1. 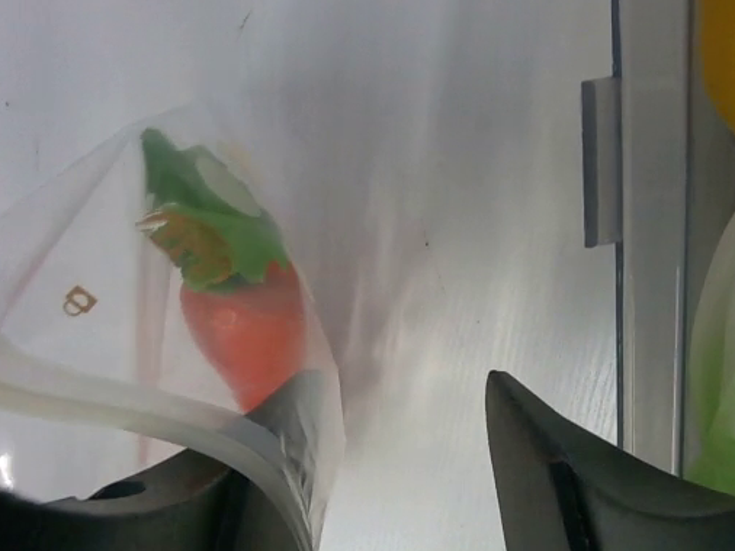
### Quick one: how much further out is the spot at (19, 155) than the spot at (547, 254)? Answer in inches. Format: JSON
{"value_in": 4.5}

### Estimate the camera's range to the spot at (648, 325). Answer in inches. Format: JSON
{"value_in": 8.0}

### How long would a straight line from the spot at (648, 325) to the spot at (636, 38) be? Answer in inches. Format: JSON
{"value_in": 4.0}

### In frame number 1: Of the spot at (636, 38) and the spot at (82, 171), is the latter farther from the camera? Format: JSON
{"value": true}

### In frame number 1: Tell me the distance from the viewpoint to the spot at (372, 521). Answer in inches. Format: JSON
{"value_in": 11.2}

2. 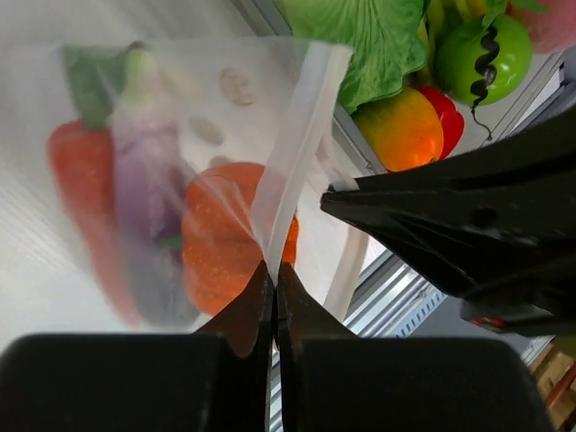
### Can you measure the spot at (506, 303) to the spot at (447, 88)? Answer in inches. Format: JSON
{"value_in": 11.4}

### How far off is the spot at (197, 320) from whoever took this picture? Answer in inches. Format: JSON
{"value_in": 14.1}

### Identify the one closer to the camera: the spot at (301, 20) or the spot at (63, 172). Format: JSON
{"value": "spot at (301, 20)"}

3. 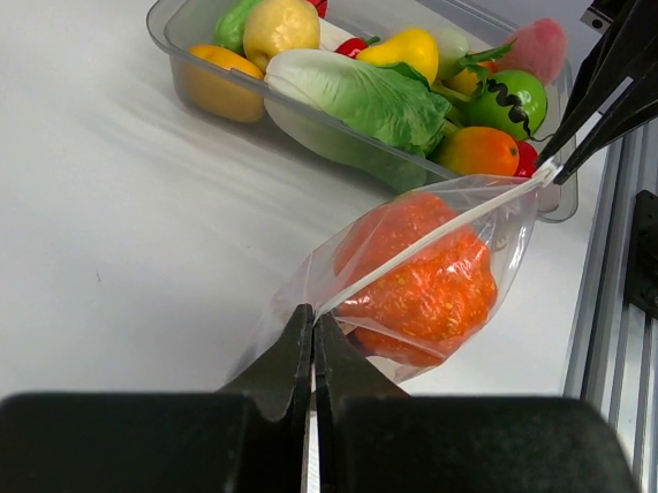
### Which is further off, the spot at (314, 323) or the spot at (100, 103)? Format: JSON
{"value": "spot at (100, 103)"}

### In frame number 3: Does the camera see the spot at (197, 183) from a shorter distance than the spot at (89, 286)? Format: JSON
{"value": false}

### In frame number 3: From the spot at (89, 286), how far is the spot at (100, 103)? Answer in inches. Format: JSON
{"value_in": 7.7}

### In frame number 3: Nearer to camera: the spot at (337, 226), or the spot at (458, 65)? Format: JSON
{"value": "spot at (337, 226)"}

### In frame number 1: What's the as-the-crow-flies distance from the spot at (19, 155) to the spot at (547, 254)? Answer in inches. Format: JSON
{"value_in": 11.5}

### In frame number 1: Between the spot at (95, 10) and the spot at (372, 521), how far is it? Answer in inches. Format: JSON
{"value_in": 11.2}

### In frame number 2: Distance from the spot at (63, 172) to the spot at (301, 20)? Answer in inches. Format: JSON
{"value_in": 7.9}

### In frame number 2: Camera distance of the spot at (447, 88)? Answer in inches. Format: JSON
{"value_in": 14.7}

